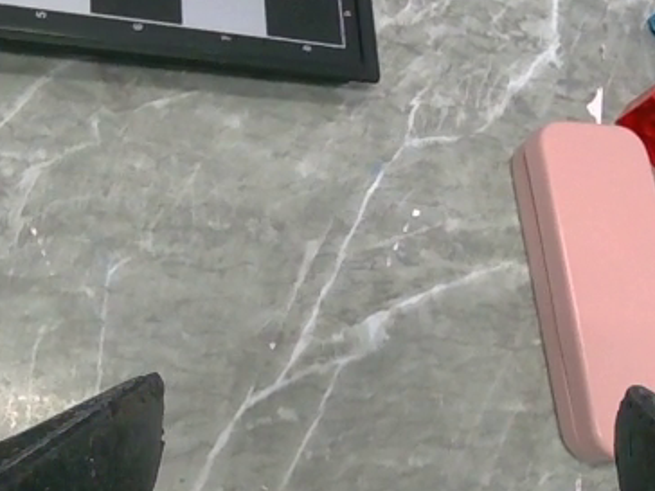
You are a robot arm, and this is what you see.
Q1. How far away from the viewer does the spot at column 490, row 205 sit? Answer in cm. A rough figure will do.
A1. 38 cm from the camera.

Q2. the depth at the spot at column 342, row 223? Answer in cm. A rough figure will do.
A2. It's about 35 cm away.

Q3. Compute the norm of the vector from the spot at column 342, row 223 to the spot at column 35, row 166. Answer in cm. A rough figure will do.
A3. Straight line: 13 cm.

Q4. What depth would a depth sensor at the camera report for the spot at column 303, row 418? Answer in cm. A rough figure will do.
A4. It's roughly 32 cm from the lens.

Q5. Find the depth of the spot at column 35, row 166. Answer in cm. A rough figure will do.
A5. 32 cm or so.

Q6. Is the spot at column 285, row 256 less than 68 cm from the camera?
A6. Yes

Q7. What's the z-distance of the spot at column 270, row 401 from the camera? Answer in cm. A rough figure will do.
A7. It's about 32 cm away.

